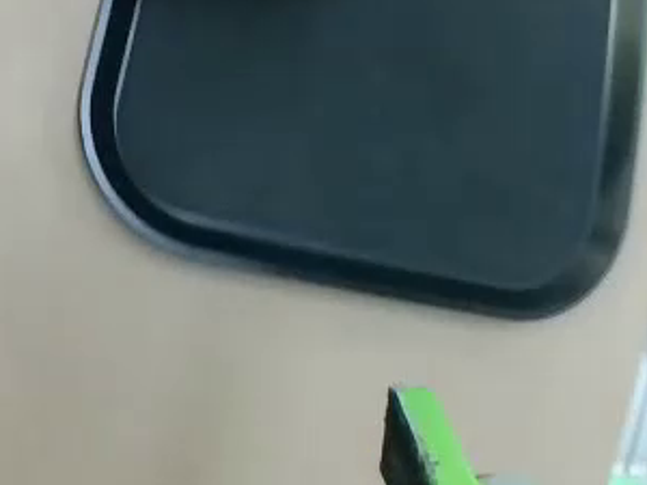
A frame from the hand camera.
depth reading for the spot at pixel x=460, y=315 (mm) ... 359
the spot at pixel x=253, y=430 range from camera (mm) ... 331
the spot at pixel x=113, y=3 depth (mm) ... 290
spatial distance the spot at pixel x=63, y=227 to the spot at pixel x=408, y=236 (mm) ... 148
the spot at pixel x=141, y=427 depth from viewpoint (mm) ... 315
the spot at pixel x=63, y=227 camera distance (mm) ... 300
the spot at pixel x=218, y=264–the spot at pixel x=141, y=427 distance (mm) ... 77
